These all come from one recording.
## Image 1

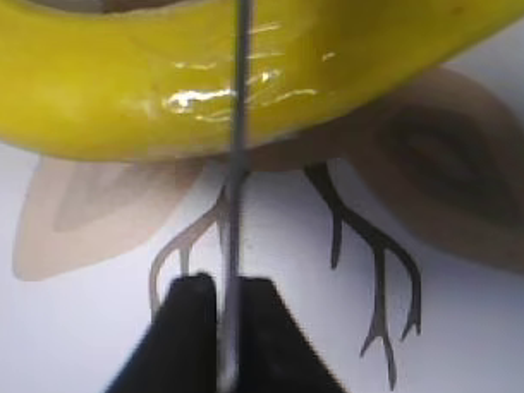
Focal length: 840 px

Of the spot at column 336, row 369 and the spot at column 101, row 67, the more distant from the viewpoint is the spot at column 336, row 369.
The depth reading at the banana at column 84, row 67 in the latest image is 17.5 cm.
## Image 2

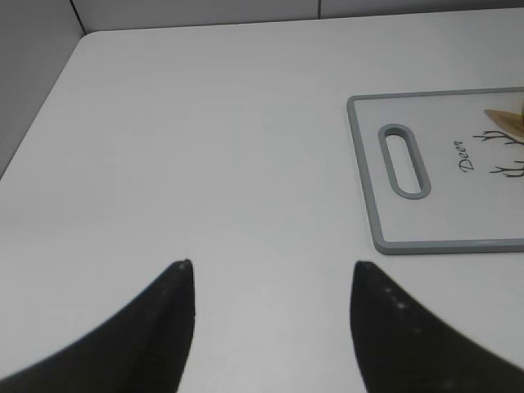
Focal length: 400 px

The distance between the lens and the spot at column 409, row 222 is 39.5 cm.
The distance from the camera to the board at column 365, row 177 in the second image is 43.5 cm.
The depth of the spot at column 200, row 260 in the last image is 39.3 cm.
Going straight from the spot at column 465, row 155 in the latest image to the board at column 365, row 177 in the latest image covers 11.6 cm.
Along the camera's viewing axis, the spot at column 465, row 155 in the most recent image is 44.5 cm out.
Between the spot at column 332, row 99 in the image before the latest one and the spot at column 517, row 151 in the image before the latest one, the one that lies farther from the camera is the spot at column 517, row 151 in the image before the latest one.
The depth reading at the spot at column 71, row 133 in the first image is 18.3 cm.
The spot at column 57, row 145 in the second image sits 51.1 cm from the camera.
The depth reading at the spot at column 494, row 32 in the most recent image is 59.8 cm.
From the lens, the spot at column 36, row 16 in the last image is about 56.1 cm away.
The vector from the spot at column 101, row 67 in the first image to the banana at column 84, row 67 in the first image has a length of 0.4 cm.
